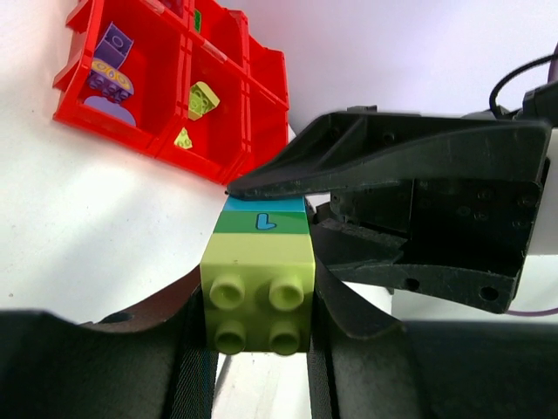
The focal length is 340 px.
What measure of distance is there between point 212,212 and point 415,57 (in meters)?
0.499

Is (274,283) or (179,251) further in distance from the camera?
(179,251)

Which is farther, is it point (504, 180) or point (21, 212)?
point (21, 212)

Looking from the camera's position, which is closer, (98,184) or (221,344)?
(221,344)

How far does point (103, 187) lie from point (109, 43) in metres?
0.174

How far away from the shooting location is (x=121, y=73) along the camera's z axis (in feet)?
1.377

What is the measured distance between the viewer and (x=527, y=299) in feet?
4.070

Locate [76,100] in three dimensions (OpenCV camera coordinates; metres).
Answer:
(-0.209, -0.115, 0.351)

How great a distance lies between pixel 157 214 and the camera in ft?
1.501

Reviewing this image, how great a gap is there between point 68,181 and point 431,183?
37.4cm

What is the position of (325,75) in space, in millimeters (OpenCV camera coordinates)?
(104, -294, 736)

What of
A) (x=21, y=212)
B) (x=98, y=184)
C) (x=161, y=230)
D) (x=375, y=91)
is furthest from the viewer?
(x=375, y=91)

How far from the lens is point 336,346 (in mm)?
68

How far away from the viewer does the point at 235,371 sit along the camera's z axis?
504mm

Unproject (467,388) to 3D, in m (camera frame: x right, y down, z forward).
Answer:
(0.017, 0.016, 0.031)

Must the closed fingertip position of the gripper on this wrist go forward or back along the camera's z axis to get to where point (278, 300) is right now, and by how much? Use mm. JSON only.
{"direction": "back", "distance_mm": 60}

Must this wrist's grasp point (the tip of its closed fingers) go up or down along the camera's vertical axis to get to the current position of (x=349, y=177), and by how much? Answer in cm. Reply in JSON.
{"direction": "up", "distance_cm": 3.1}

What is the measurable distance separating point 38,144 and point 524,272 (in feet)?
4.536

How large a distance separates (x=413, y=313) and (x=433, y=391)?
1.570 meters

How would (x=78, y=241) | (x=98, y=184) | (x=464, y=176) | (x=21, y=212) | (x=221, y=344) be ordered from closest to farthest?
1. (x=221, y=344)
2. (x=464, y=176)
3. (x=21, y=212)
4. (x=78, y=241)
5. (x=98, y=184)

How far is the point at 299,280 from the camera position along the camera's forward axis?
0.091m

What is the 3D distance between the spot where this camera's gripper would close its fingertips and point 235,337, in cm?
5.5

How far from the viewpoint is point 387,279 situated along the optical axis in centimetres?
15.7

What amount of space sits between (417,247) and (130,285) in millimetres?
352

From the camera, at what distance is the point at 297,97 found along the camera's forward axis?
78.8 centimetres

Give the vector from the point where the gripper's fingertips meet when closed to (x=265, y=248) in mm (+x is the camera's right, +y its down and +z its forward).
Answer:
(2, -7, -52)

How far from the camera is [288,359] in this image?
0.615 metres
